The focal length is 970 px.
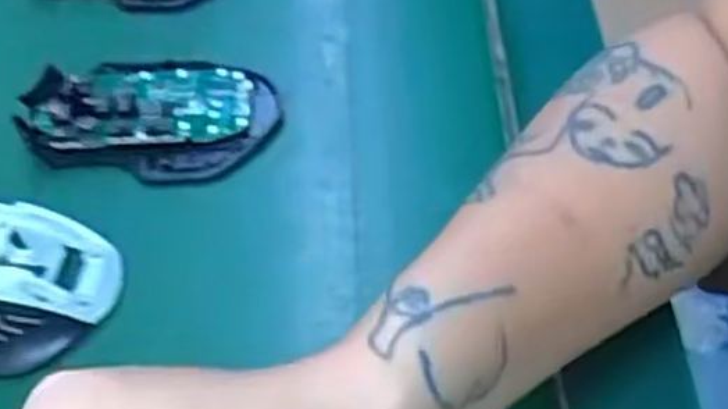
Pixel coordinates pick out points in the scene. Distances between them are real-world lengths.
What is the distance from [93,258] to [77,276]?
0.40 inches

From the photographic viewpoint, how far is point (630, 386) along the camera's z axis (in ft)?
1.227

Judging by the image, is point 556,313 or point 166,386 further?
point 556,313

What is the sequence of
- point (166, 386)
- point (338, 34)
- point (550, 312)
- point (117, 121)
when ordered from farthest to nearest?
point (338, 34) > point (117, 121) > point (550, 312) > point (166, 386)

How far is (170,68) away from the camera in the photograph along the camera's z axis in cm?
48.1

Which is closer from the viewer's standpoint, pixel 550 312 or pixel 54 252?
pixel 550 312

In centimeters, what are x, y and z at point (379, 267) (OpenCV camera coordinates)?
(0.7, 2.6, 40.0)

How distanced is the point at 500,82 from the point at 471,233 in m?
0.188

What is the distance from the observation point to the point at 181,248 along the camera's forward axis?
1.359ft

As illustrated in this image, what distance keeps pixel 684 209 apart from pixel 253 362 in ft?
0.583

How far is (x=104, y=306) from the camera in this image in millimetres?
395

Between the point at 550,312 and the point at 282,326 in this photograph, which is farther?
the point at 282,326

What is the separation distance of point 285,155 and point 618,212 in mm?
177

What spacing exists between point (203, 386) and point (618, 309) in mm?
150

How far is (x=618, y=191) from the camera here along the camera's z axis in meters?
0.318

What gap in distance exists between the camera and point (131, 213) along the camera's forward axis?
0.427 meters

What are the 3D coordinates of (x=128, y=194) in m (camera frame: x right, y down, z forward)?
(-0.104, -0.004, 0.436)

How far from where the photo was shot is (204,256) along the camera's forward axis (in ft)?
1.352

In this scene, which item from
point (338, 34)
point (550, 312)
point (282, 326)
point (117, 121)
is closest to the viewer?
point (550, 312)

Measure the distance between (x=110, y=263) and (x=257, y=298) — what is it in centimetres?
6.3

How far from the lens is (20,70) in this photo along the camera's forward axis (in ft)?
1.617

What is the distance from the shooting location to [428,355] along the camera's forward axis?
26.8 cm

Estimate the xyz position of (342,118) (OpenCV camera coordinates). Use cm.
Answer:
(-1.0, -4.0, 45.9)
